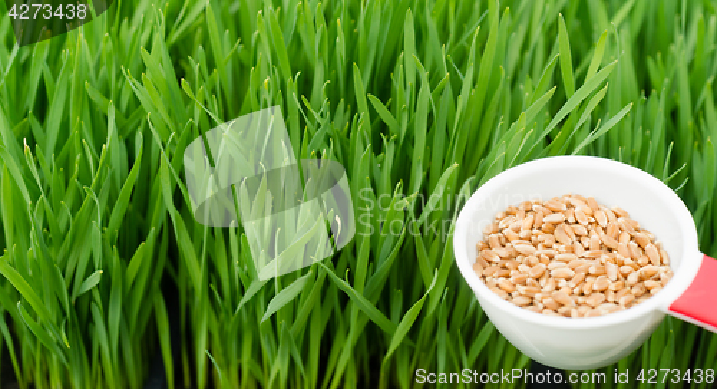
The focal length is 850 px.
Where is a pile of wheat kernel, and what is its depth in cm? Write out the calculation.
Position in the image: (571, 257)
Edge pixels: (476, 247), (668, 267)
Size in pixels = √((668 − 476)² + (267 − 247)²) = 193 px
True size ≈ 5.7 cm
Distance from the camera = focal length × true size / size in pixels = 850 × 5.7 / 193 = 25.1 cm
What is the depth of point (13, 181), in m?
0.255
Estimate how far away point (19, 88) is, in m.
0.284
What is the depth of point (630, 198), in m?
0.258
